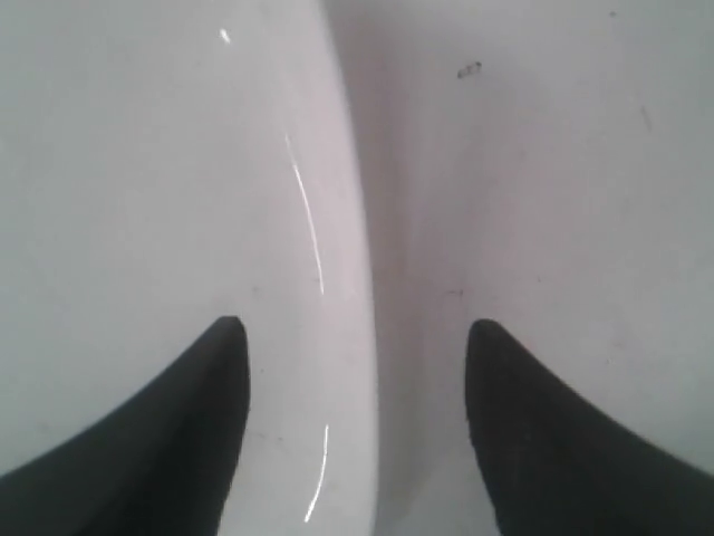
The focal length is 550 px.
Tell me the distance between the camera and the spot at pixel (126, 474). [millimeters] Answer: Maybe 69 millimetres.
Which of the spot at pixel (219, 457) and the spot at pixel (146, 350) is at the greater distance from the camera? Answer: I'd go with the spot at pixel (146, 350).
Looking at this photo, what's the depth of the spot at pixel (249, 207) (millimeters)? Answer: Around 181 millimetres.
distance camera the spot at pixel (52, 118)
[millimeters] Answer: 174 millimetres, roughly.
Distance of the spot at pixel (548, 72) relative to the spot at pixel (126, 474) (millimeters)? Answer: About 157 millimetres, straight-line.
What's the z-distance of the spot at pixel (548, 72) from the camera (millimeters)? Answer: Roughly 171 millimetres from the viewpoint.
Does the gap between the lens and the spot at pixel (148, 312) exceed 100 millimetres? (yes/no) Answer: Yes.
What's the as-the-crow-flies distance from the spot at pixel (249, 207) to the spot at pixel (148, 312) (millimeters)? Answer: My estimate is 52 millimetres.
